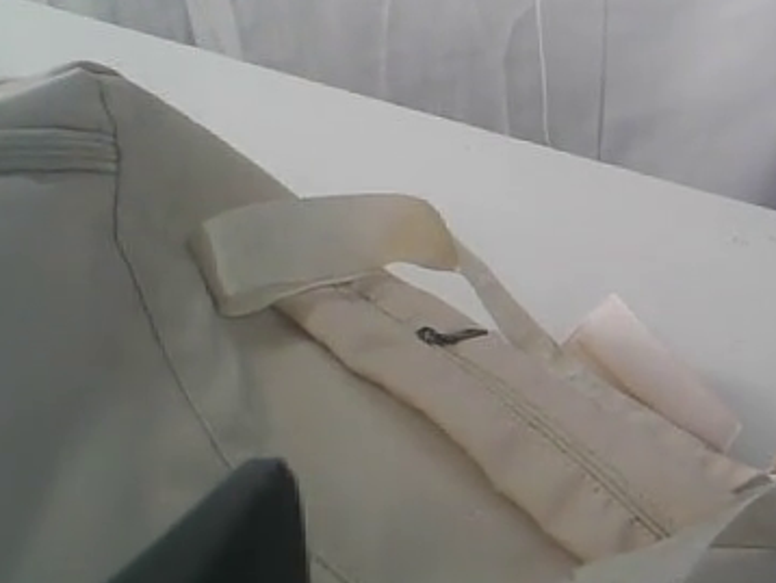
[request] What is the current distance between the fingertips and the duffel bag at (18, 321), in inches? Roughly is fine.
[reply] 13
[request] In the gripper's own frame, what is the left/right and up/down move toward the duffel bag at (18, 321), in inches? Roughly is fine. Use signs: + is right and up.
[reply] (-7, -4)
